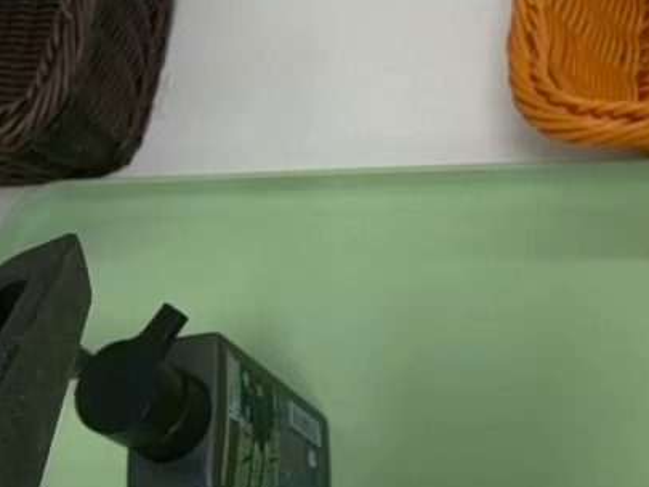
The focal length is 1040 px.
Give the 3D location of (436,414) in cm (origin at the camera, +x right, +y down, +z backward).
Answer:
(4.8, 7.3, -43.7)

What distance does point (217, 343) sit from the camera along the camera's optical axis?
372 mm

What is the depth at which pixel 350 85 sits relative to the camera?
0.543 metres

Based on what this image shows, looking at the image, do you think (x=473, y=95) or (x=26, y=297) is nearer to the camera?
(x=26, y=297)

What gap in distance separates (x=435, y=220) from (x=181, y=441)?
0.600ft

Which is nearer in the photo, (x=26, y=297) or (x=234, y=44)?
(x=26, y=297)

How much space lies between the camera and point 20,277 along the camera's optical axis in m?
0.106

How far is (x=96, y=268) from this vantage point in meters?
0.550

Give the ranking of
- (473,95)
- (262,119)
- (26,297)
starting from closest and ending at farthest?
(26,297)
(473,95)
(262,119)

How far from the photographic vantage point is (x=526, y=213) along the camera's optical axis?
18.25 inches

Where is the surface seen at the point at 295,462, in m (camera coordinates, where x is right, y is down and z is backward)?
(-0.011, 0.087, -0.408)

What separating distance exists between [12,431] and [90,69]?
17.31 inches

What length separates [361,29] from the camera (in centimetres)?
55.8

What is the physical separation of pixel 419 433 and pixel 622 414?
3.37 inches

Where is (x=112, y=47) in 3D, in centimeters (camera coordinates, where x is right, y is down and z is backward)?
(-10.5, -9.8, -53.8)

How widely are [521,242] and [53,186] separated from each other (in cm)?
26.4

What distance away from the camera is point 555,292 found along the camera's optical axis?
0.441 meters

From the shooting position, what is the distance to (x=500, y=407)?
0.427 meters

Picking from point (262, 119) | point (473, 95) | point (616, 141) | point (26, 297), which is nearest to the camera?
point (26, 297)

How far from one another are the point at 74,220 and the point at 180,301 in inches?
3.58

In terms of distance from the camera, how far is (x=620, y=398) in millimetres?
409

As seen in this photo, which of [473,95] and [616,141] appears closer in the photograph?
[616,141]

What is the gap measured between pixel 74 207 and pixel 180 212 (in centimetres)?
6.6
